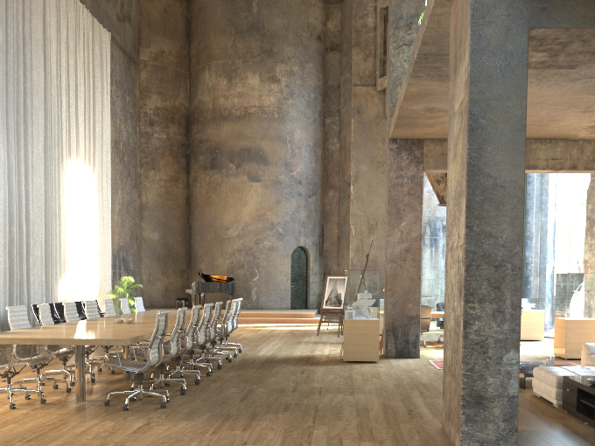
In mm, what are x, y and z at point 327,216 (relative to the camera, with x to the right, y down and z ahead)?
(1136, -221, 29118)

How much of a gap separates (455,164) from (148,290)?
22369 mm

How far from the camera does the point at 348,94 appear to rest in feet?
94.2

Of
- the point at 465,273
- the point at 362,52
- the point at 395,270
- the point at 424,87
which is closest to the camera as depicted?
the point at 465,273

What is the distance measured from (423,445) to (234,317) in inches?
330

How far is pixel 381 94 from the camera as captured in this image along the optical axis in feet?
68.4

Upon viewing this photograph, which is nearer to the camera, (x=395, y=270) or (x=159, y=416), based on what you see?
(x=159, y=416)

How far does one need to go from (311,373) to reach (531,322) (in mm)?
8480

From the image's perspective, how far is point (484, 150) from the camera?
595cm

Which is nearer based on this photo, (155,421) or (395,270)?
(155,421)

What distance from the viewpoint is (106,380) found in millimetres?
10119

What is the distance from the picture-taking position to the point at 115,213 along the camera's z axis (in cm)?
2482

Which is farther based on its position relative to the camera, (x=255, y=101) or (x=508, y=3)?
(x=255, y=101)

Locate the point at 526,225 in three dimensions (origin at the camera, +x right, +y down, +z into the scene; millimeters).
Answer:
(8332, 81, 28006)

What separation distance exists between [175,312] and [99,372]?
2.93 meters

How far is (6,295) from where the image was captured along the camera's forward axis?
53.2ft

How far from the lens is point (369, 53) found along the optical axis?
69.0 feet

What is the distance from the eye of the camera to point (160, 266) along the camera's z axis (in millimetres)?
28008

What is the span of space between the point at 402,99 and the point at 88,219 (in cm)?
1306

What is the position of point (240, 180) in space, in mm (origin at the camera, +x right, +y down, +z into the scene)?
(-1991, -1438, 27452)

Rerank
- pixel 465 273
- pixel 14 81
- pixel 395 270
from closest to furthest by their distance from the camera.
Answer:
pixel 465 273, pixel 395 270, pixel 14 81

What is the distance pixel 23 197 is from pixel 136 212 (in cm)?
997

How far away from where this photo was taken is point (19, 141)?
17285 mm
